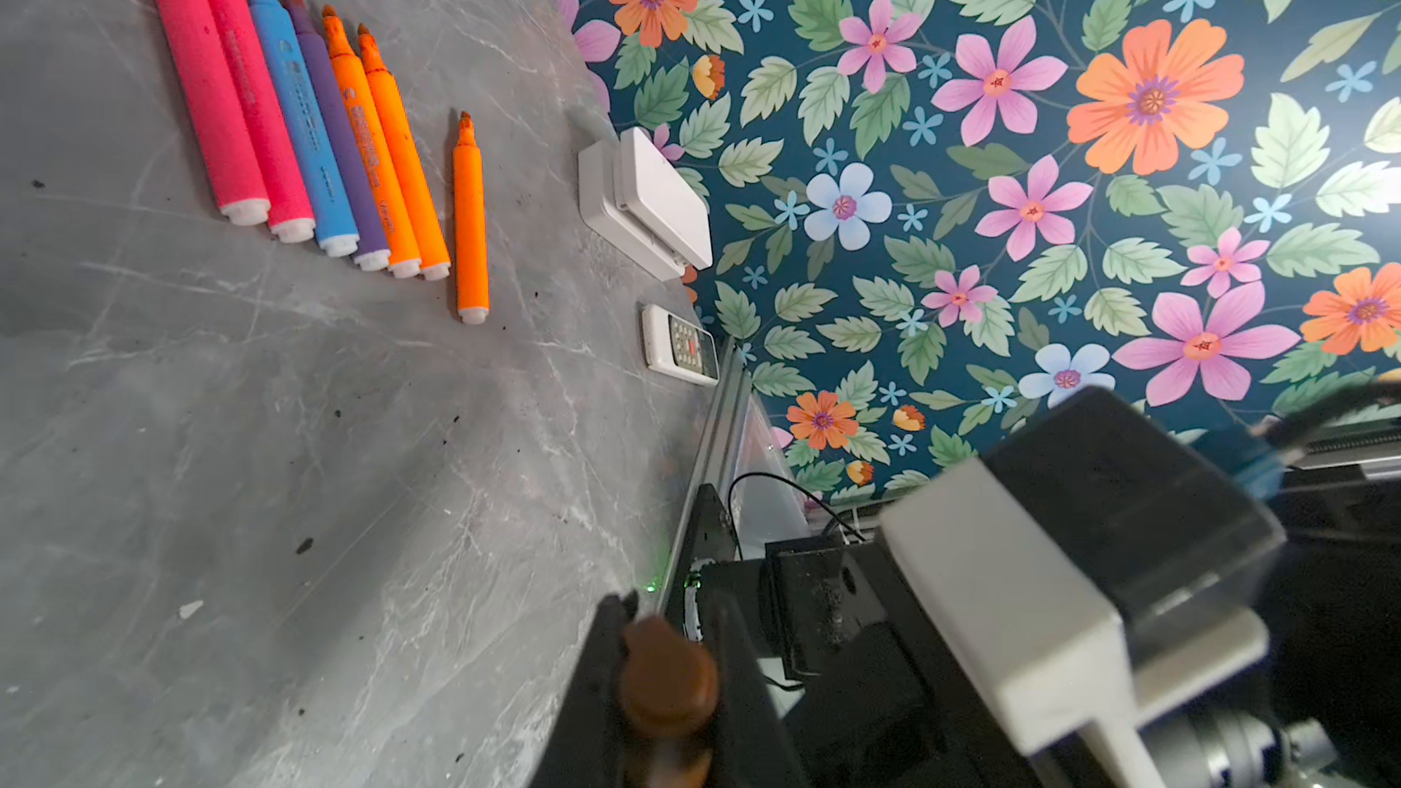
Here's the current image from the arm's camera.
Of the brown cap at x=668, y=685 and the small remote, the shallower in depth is the brown cap.
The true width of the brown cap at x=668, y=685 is 1.3 centimeters.
